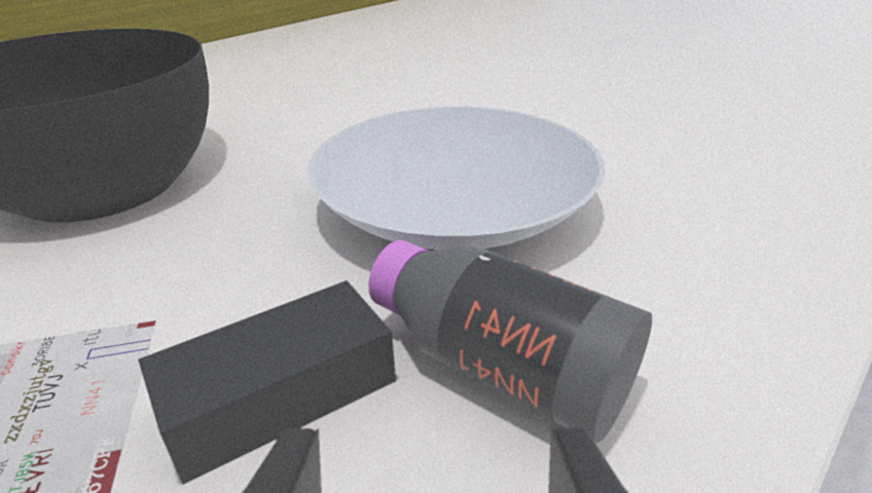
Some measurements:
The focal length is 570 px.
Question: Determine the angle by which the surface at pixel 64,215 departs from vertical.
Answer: 44 deg

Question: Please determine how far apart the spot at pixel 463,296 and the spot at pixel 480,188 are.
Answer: 16 cm

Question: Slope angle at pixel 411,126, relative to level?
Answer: 50 deg

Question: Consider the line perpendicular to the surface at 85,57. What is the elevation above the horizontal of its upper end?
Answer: 5 deg

